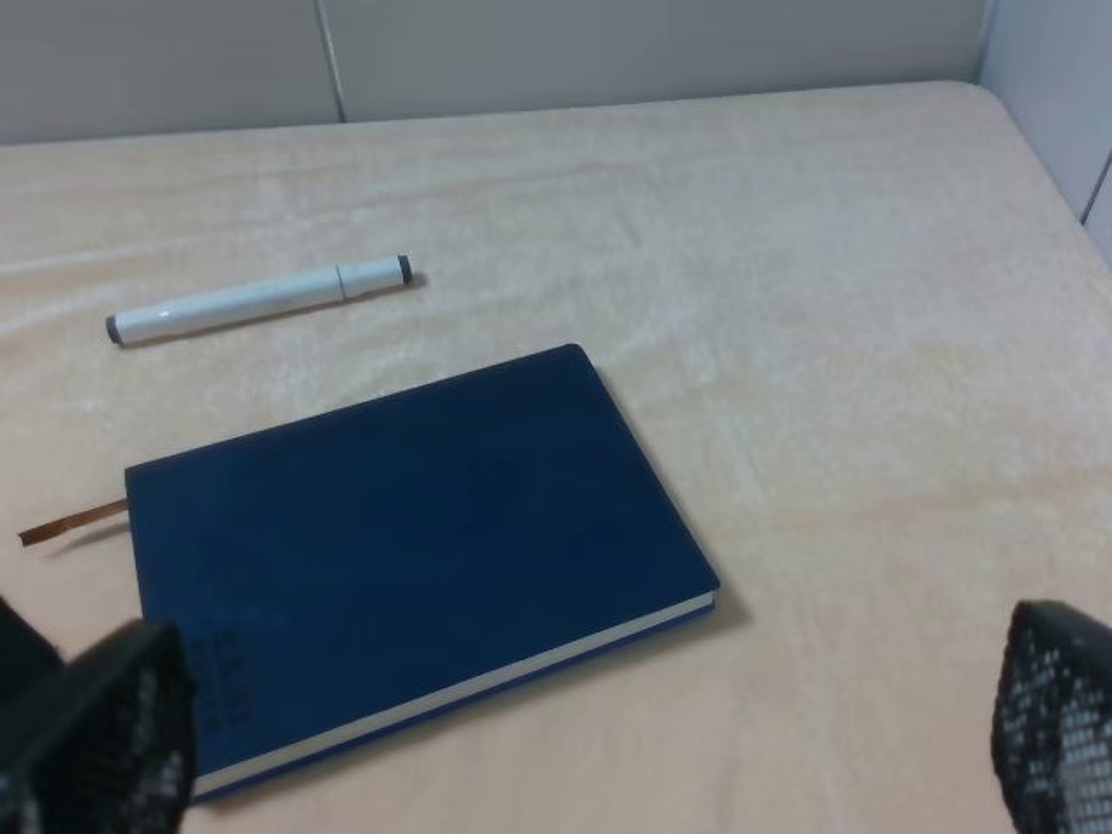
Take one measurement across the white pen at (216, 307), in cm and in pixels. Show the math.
Physical size ≈ 14.7 cm
Opposite edges: (109, 330), (410, 268)
Size in pixels = √((410 - 109)² + (330 - 268)²) = 307 px
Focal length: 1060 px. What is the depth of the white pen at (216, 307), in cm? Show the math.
Distance from the camera = focal length × physical size / size in pixels = 1060 × 14.7 / 307 = 50.8 cm
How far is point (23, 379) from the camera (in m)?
0.508
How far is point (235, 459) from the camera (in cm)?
45.4
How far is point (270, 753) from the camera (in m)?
0.366
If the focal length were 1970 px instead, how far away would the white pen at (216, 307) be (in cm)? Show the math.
Distance from the camera = focal length × physical size / size in pixels = 1970 × 14.7 / 307 = 94.3 cm
